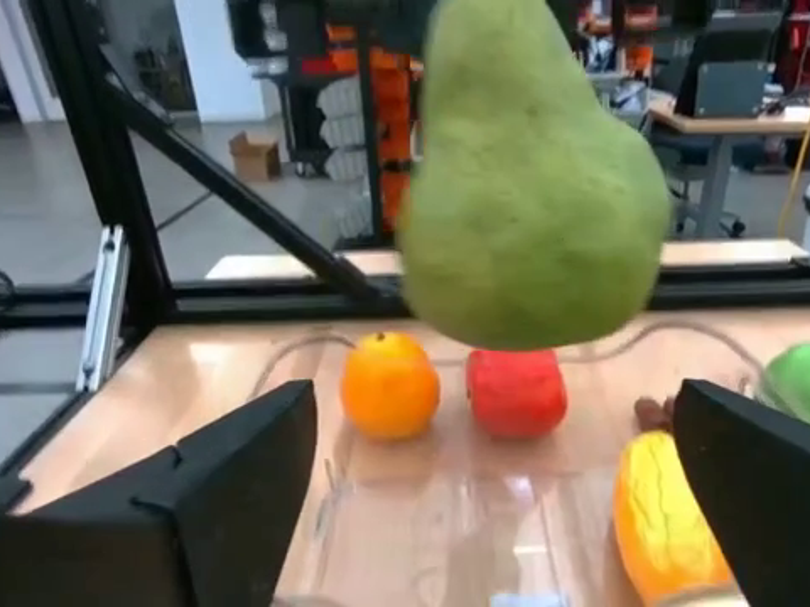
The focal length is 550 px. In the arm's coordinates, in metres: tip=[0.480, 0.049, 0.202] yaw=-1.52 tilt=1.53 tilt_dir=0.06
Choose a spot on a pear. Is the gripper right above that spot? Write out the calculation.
Pear: at (530, 186)
Where the gripper would land: below the image
Gap right in the image ≈ 0.010 m
Gap up in the image ≈ 0.021 m
Image right, in the arm's axes = (cos(yaw), sin(yaw)) = (cos(-1.52), sin(-1.52)) = (0.051, -0.999)
Image up, in the arm's axes = (-sin(yaw), cos(yaw)) = (0.999, 0.051)
Move = gap right · image right + gap up · image up = 0.010 · (0.051, -0.999) + 0.021 · (0.999, 0.051) = (0.021, -0.009) m
Target = tip + move = (0.480, 0.049) + (0.021, -0.009) = (0.501, 0.040) m
Length of the move = √(0.021² + (-0.009)²) = 0.023 m
Lined up (within 0.02 m)? 0.023 ≥ 0.02, so no
